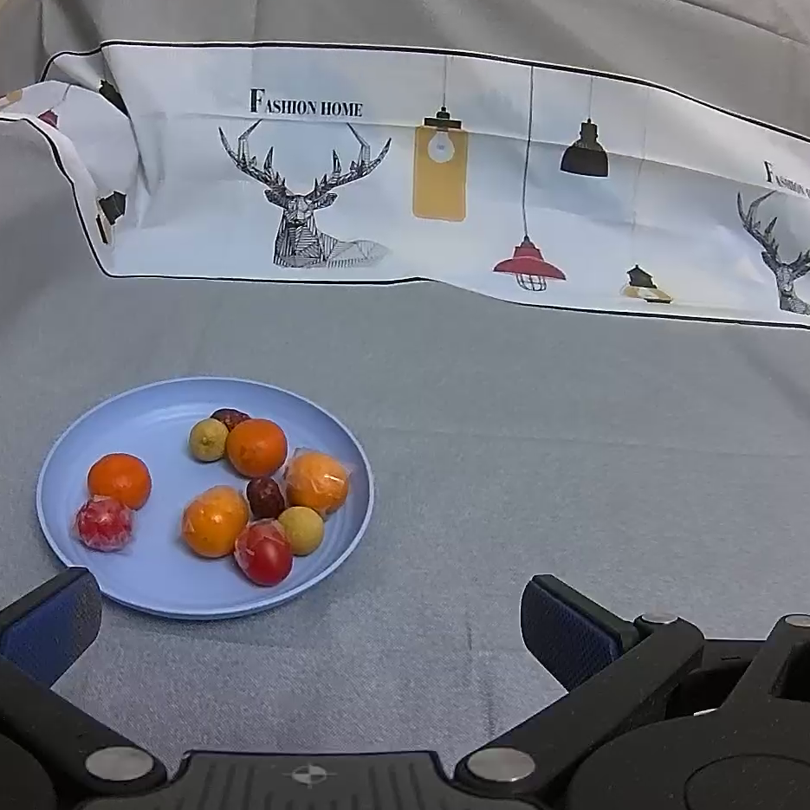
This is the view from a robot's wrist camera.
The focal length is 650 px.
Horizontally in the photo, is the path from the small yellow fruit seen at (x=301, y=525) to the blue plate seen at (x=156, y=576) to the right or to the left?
Left.
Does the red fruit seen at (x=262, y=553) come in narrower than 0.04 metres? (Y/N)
Y.
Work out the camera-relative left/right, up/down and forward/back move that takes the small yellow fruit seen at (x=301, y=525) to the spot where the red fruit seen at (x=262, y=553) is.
Left 0.020 metres, down 0.011 metres, back 0.023 metres.
